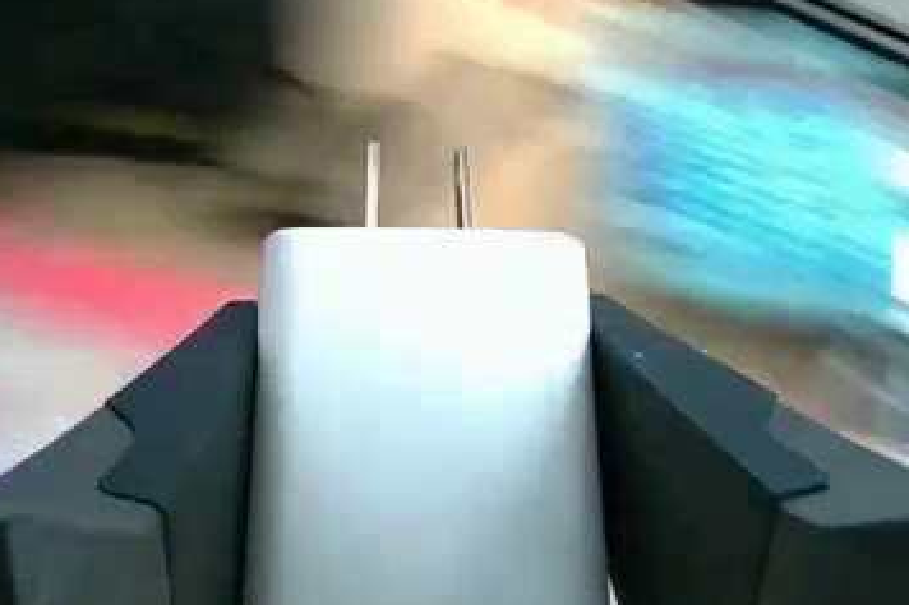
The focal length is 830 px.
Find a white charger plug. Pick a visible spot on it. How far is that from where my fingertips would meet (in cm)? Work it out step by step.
Where the fingertips would meet: at (420, 340), depth ≈ 10.9 cm
White charger plug: at (427, 550), depth ≈ 8.3 cm
Forward = object depth − fingertip depth = 8.3 − 10.9 = -2.6 cm
Right of the fingertips ≈ -0.2 cm
Down from the fingertips ≈ 1.7 cm
Straight-line distance = √(forward² + right² + down²) = √((-2.6)² + (-0.2)² + 1.7²) = 3.1 cm
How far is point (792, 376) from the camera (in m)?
0.297
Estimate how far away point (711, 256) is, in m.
0.277
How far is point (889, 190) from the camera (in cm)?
28.9
